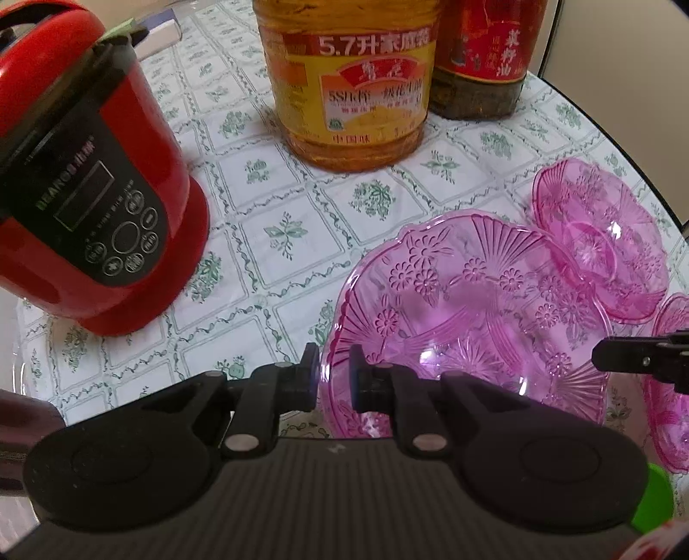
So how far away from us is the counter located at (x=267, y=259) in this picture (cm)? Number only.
27.2

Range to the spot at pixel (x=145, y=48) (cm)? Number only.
55.6

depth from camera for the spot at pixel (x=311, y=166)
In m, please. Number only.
0.326

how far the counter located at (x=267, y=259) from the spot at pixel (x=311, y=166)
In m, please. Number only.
0.119

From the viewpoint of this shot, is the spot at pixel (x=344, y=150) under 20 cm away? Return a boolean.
False

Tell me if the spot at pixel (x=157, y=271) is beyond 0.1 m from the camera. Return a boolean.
True

